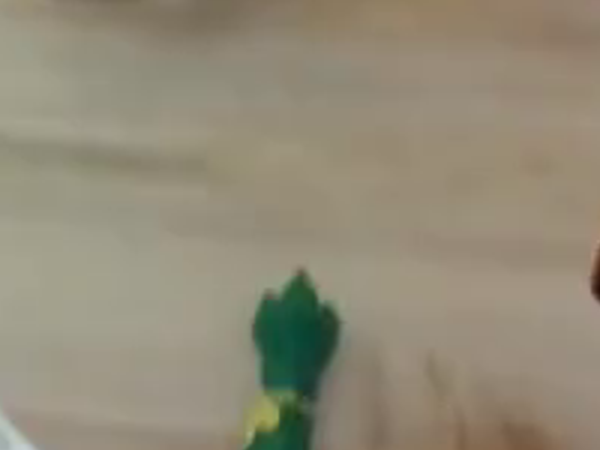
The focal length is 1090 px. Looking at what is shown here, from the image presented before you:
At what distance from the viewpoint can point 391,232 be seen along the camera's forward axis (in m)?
0.502

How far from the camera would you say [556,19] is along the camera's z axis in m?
0.585

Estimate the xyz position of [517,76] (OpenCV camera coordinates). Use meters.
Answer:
(0.104, -0.073, 0.560)

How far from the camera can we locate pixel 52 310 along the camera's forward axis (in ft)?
1.507

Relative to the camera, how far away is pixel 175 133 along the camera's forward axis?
1.700 feet

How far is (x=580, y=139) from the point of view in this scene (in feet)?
1.779

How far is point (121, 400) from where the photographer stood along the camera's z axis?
44.2 centimetres

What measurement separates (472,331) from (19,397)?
0.625 feet

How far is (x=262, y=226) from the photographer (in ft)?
1.626

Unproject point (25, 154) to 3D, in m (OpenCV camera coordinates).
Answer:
(-0.129, -0.033, 0.501)

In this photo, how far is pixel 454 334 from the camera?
0.478 meters

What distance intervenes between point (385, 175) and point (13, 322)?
18.4 centimetres

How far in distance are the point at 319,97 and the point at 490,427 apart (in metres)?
0.176

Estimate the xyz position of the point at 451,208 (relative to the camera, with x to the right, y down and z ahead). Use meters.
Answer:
(0.066, -0.008, 0.512)

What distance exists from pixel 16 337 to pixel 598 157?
0.919 feet

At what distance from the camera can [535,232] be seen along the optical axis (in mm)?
510

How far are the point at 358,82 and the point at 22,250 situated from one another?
18.6 centimetres
